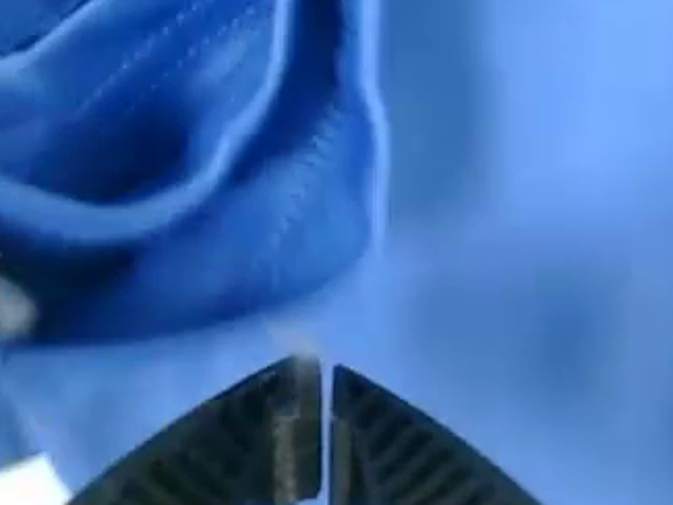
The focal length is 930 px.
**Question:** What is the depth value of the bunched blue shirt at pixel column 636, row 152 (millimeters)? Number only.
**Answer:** 151

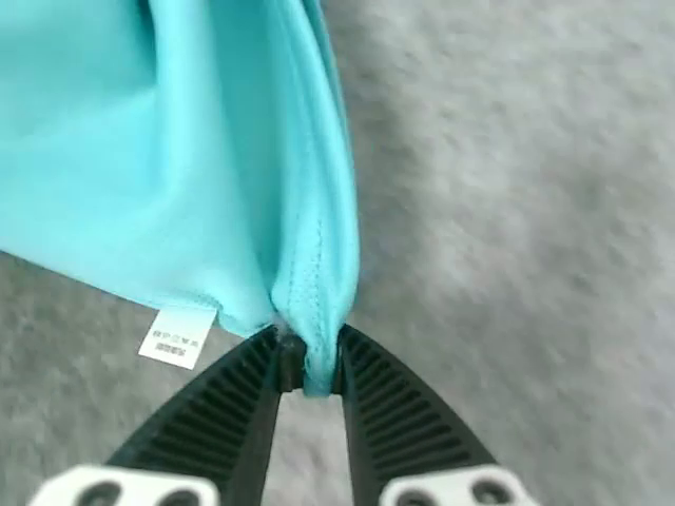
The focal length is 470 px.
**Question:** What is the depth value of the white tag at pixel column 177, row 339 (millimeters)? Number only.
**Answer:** 155

